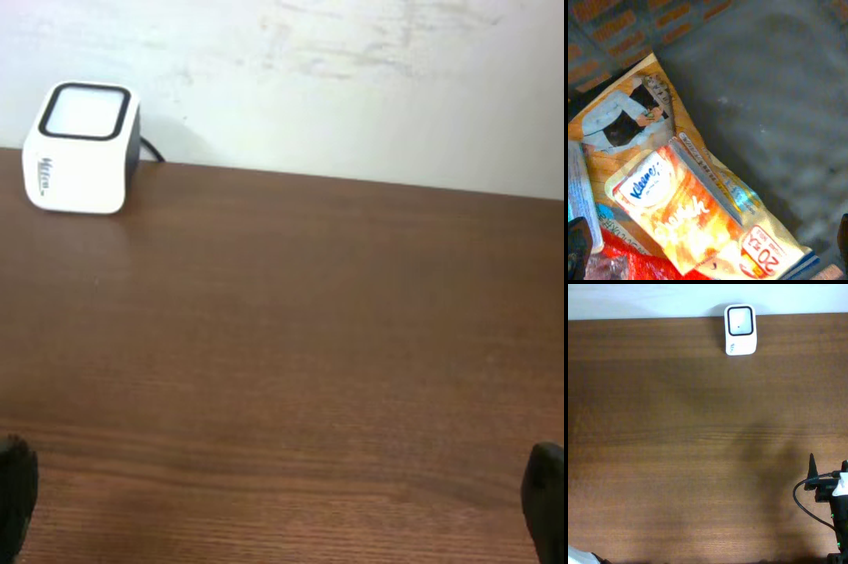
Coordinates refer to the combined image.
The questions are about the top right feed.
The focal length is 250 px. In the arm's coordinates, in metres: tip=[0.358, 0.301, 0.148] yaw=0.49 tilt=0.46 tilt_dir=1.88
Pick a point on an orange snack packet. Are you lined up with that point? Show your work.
Orange snack packet: pixel (700, 206)
Going straight down, the gripper lands at: (706, 194)
Offset right in the picture ≈ -0.004 m
Offset up in the picture ≈ -0.008 m
Picture right, in the arm's axes = (cos(yaw), sin(yaw)) = (cos(0.49), sin(0.49)) = (0.882, 0.471)
Picture up, in the arm's axes = (-sin(yaw), cos(yaw)) = (-0.471, 0.882)
Move = offset right * picture right + offset up * picture up = -0.004 * (0.882, 0.471) + (-0.008) * (-0.471, 0.882) = (0.000, -0.009) m
New position = tip + move = (0.358, 0.301) + (0.000, -0.009) = (0.358, 0.292) m
Length of the move = sqrt(0.000^2 + (-0.009)^2) = 0.009 m
Lined up (within 0.02 m)? 0.009 < 0.02, so yes
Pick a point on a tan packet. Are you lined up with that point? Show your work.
Tan packet: pixel (627, 109)
Going straight down, the gripper lands at: (706, 194)
Offset right in the picture ≈ -0.056 m
Offset up in the picture ≈ 0.055 m
Picture right, in the arm's axes = (cos(yaw), sin(yaw)) = (cos(0.49), sin(0.49)) = (0.882, 0.471)
Picture up, in the arm's axes = (-sin(yaw), cos(yaw)) = (-0.471, 0.882)
Move = offset right * picture right + offset up * picture up = -0.056 * (0.882, 0.471) + 0.055 * (-0.471, 0.882) = (-0.075, 0.022) m
New position = tip + move = (0.358, 0.301) + (-0.075, 0.022) = (0.283, 0.323) m
Length of the move = sqrt((-0.075)^2 + 0.022^2) = 0.078 m
Lined up (within 0.02 m)? 0.078 >= 0.02, so no
